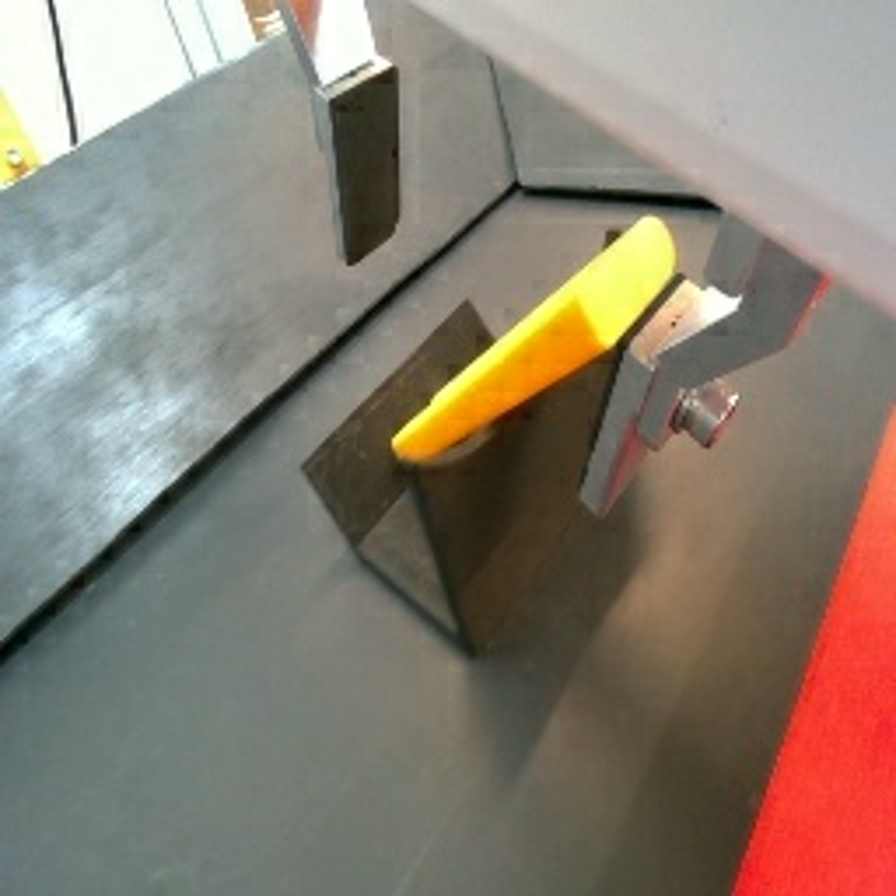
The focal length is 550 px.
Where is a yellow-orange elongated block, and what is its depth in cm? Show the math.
Location: (593, 309)
Edge pixels: (519, 327), (563, 377)
Apparent span = √((563 - 519)² + (377 - 327)²) = 67 px
Actual span ≈ 1.9 cm
Depth = focal length · actual span / apparent span = 550 · 1.9 / 67 = 15.6 cm
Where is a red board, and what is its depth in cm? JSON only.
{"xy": [827, 827], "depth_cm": 10.4}
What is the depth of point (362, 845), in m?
0.182
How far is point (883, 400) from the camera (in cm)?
22.6
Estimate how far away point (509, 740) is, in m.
0.189
